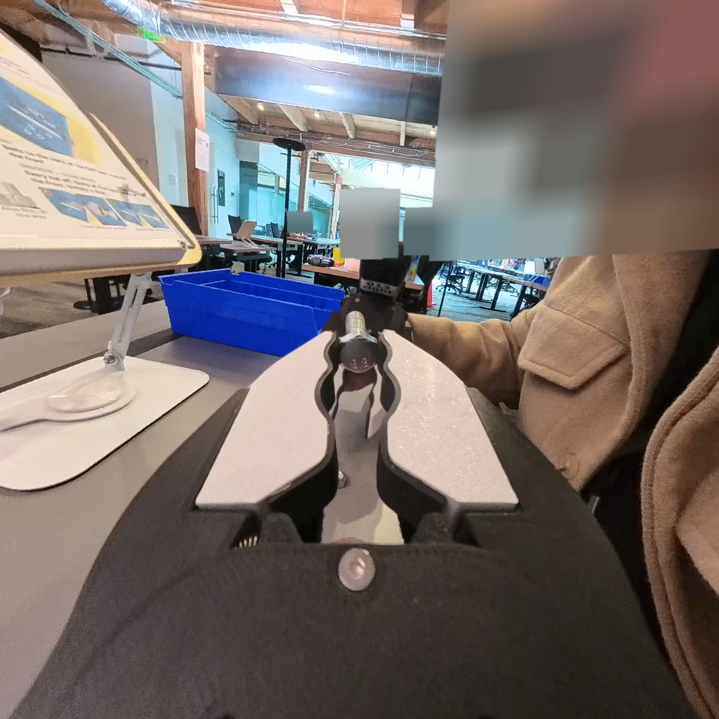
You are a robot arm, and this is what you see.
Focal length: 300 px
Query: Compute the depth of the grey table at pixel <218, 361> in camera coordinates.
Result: 482 millimetres.
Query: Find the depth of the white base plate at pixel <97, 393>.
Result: 340 millimetres.
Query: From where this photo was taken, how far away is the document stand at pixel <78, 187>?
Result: 296 millimetres.
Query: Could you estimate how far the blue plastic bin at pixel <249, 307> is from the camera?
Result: 500 millimetres.
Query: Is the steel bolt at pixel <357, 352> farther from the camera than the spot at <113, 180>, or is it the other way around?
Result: The spot at <113, 180>.
